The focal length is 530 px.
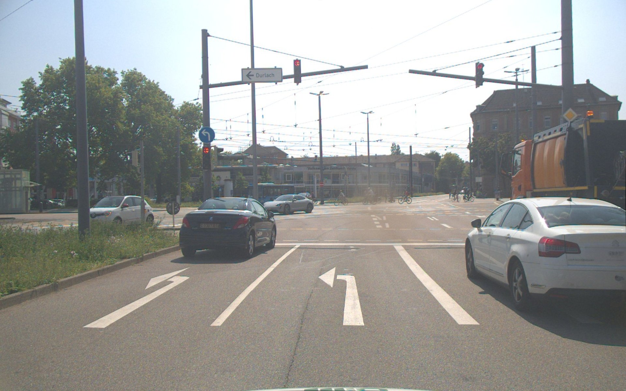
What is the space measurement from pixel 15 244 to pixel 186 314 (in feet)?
16.4

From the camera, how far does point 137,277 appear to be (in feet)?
31.4

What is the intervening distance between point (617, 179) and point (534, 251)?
19.7 ft

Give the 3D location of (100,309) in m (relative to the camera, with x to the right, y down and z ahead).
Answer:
(-2.84, 1.46, 6.85)

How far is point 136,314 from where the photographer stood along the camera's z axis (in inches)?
263

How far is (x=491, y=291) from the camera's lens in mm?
8343

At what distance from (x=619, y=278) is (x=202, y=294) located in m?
5.58

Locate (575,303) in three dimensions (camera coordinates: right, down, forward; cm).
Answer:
(346, 143, 707)

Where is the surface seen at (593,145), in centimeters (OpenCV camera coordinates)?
(617, -100, 1179)

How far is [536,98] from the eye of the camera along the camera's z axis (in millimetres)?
34118

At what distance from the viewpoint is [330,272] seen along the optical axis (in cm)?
1030

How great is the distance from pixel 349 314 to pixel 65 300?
405 centimetres

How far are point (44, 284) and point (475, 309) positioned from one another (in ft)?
20.6

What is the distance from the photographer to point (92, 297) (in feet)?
25.5

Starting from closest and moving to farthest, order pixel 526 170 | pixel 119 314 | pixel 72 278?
pixel 119 314 → pixel 72 278 → pixel 526 170

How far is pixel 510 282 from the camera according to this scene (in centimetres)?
750

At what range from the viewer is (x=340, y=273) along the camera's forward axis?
1023 centimetres

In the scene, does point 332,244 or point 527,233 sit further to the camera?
point 332,244

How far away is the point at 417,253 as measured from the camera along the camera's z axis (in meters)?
13.7

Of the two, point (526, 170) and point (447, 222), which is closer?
point (526, 170)

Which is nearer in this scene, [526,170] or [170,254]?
[170,254]

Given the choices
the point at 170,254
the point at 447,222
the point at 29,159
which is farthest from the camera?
the point at 29,159

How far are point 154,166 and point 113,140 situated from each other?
694 centimetres
